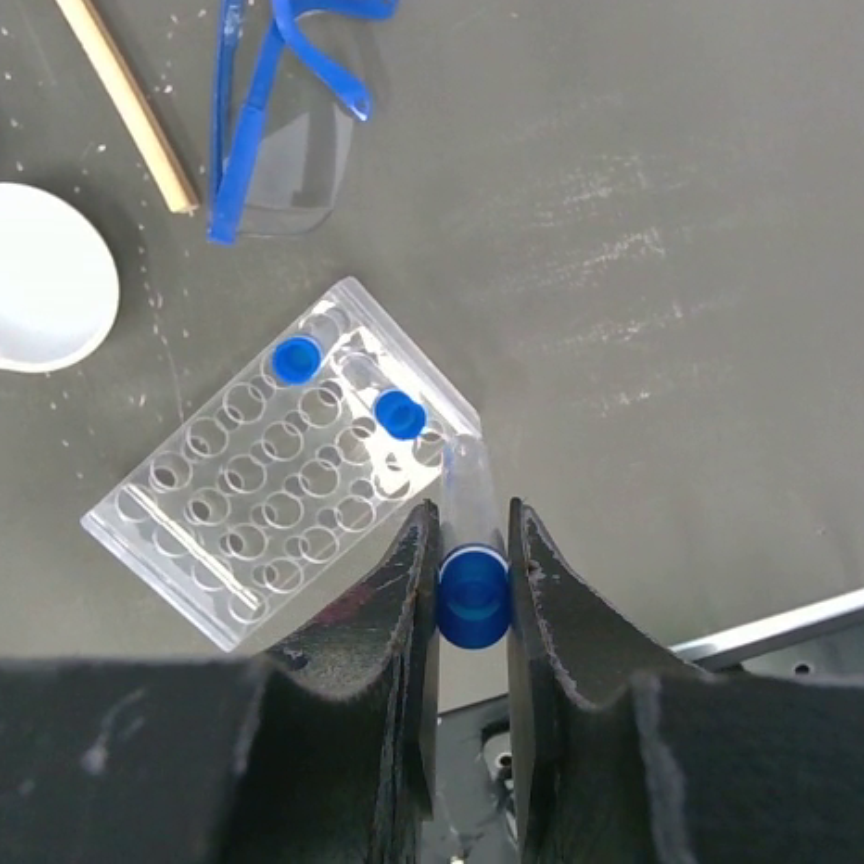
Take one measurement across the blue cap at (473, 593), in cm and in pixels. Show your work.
True span ≈ 1.7 cm
Edges: (473, 546), (473, 649)
Span in the image = 649 − 546 = 103 px
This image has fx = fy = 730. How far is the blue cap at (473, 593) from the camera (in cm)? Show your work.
Distance = focal length × true span ÷ span in the image = 730 × 1.7 ÷ 103 = 12.0 cm
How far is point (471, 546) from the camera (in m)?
0.126
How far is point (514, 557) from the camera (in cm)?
11.6
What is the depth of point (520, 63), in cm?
26.6
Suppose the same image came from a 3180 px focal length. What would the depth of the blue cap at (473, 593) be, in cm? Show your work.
Distance = focal length × true span ÷ span in the image = 3180 × 1.7 ÷ 103 = 52.5 cm
